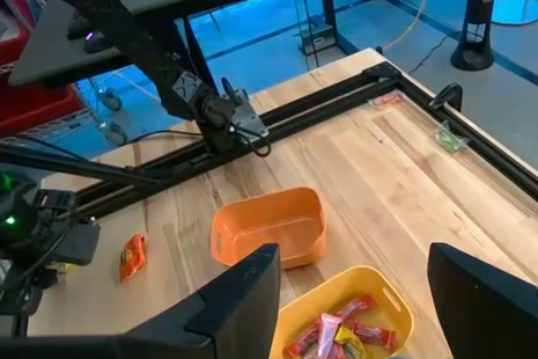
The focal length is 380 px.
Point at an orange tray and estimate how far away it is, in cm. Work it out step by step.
Position in the image: (279, 217)
Edge pixels: (211, 244), (324, 221)
Apparent span = √((324 - 211)² + (244 - 221)²) = 115 px
Actual span ≈ 16.7 cm
Depth = focal length · actual span / apparent span = 380 · 16.7 / 115 = 55.2 cm
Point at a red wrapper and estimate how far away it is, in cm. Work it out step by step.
Position in the image: (375, 336)
Edge pixels: (353, 331), (393, 341)
Apparent span = √((393 - 353)² + (341 - 331)²) = 41 px
Actual span ≈ 4.7 cm
Depth = focal length · actual span / apparent span = 380 · 4.7 / 41 = 43.6 cm
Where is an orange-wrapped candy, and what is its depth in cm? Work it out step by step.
Position in the image: (133, 258)
Edge pixels: (133, 236), (133, 273)
Apparent span = 273 - 236 = 37 px
Actual span ≈ 5.9 cm
Depth = focal length · actual span / apparent span = 380 · 5.9 / 37 = 60.6 cm
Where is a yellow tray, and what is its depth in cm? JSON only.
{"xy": [359, 280], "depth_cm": 45.7}
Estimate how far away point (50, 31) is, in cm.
116.6
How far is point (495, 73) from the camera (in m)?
2.325
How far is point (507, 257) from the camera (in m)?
0.490
